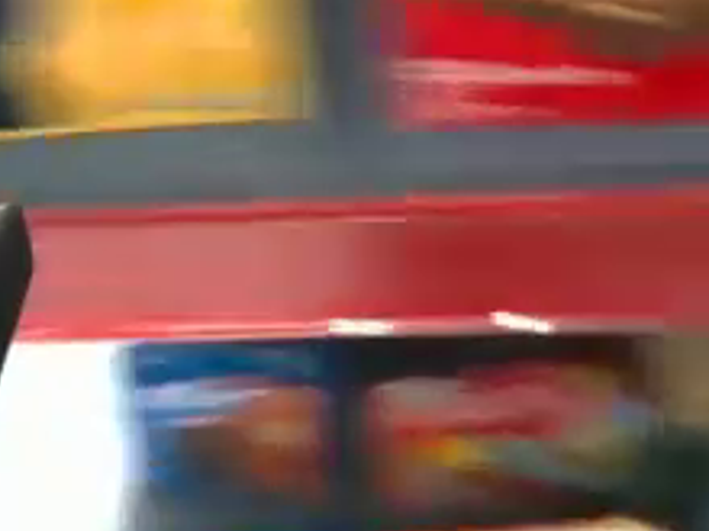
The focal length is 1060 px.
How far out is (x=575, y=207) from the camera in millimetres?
282

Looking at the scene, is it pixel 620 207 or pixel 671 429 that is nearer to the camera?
pixel 620 207

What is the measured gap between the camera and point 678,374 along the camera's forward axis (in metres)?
0.644

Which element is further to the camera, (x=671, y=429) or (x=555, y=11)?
(x=671, y=429)

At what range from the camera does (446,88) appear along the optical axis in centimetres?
28.9

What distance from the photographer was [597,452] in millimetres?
621

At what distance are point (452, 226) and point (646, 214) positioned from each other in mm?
51

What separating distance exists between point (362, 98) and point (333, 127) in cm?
1.2

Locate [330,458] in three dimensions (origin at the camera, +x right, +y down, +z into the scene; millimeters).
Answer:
(-15, 119, 641)

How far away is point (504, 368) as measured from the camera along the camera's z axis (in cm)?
62.7

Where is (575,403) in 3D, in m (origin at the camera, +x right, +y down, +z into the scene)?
(0.129, 0.081, 0.613)

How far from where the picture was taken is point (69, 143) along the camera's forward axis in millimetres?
305

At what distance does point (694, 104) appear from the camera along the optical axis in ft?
0.947

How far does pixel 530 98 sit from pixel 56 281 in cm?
14.1

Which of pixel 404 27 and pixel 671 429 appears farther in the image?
pixel 671 429

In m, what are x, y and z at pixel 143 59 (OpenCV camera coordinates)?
(-0.057, -0.056, 0.290)

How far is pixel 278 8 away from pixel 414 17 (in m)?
0.036

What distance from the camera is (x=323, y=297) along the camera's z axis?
11.69 inches

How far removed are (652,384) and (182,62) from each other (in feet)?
1.453

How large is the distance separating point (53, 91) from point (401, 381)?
1.234 feet

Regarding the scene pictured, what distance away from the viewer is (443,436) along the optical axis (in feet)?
2.013
